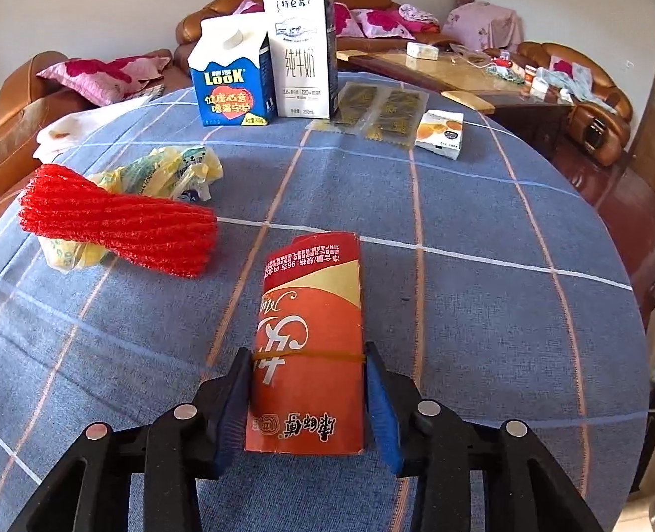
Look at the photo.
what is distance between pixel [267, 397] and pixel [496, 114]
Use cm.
113.2 centimeters

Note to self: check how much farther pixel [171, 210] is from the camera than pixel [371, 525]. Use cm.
5.5 centimeters

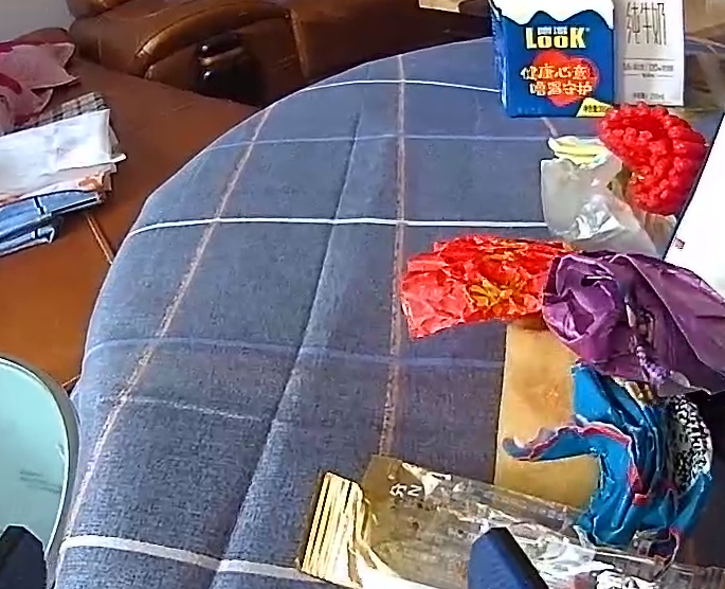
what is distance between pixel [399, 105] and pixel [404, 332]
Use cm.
22.0 centimeters

